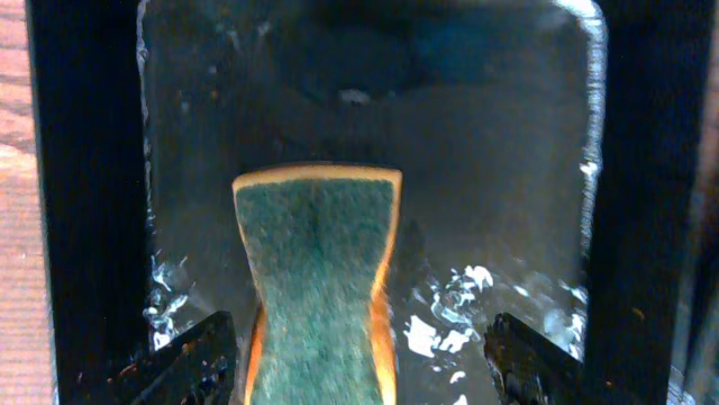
[request] Quick sanity check: is the sponge at (x=318, y=209) closer than 22 mm to the end effector tips? Return a boolean.
[reply] false
